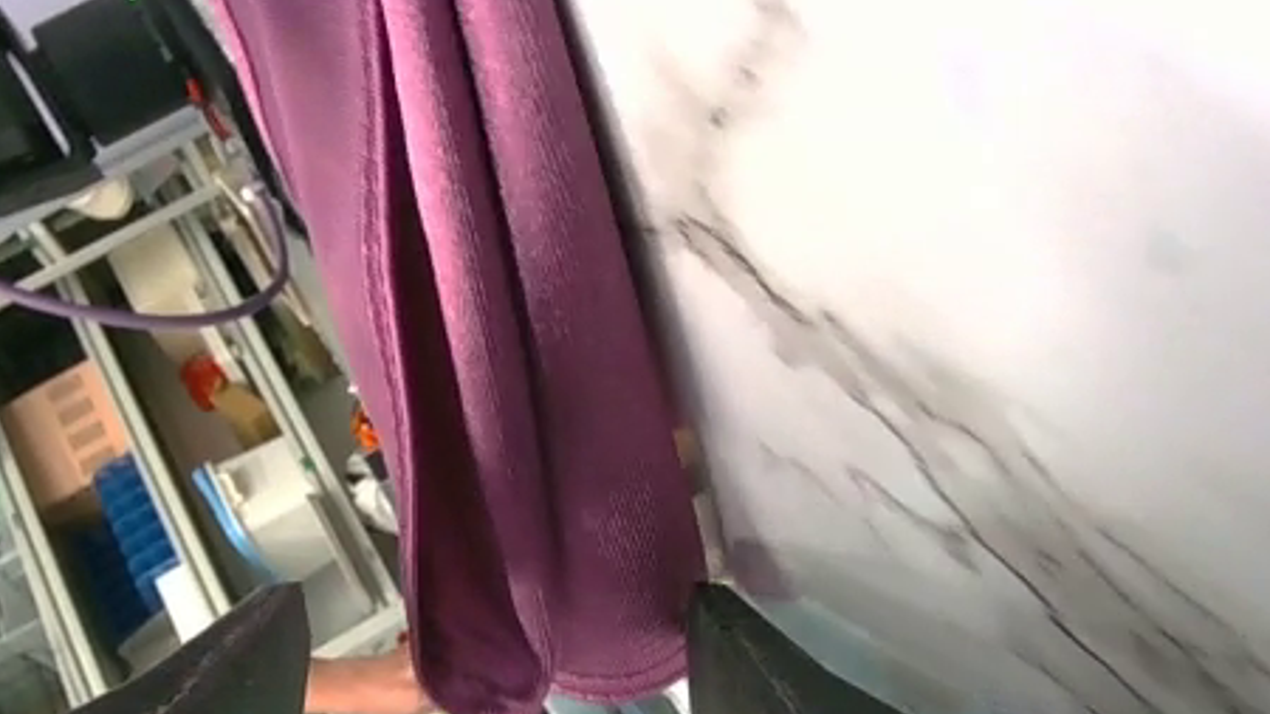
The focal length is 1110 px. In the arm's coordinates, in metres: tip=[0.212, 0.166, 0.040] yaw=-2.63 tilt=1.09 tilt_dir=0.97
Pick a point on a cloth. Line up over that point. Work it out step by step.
Cloth: at (560, 591)
Spot straight below the gripper: (493, 609)
Offset right in the image: about 0.004 m
Offset up in the image: about 0.009 m
Image right, in the arm's axes = (cos(yaw), sin(yaw)) = (cos(-2.63), sin(-2.63)) = (-0.872, -0.490)
Image up, in the arm's axes = (-sin(yaw), cos(yaw)) = (0.490, -0.872)
Move = offset right * image right + offset up * image up = 0.004 * (-0.872, -0.490) + 0.009 * (0.490, -0.872) = (0.001, -0.010) m
Target = tip + move = (0.212, 0.166) + (0.001, -0.010) = (0.213, 0.156) m
Distance to move = sqrt(0.001^2 + (-0.010)^2) = 0.010 m
Already lined up (within 0.02 m)? 0.010 < 0.02, so yes
